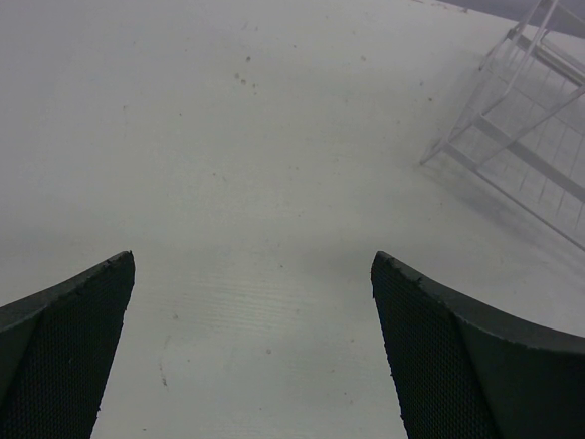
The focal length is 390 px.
**Left or right: where is the dish rack at (x=517, y=135) relative to the jaws?**
My answer: right.

**Quick one: depth of the dish rack at (x=517, y=135)? Roughly is fine.**
Looks like 15 in.

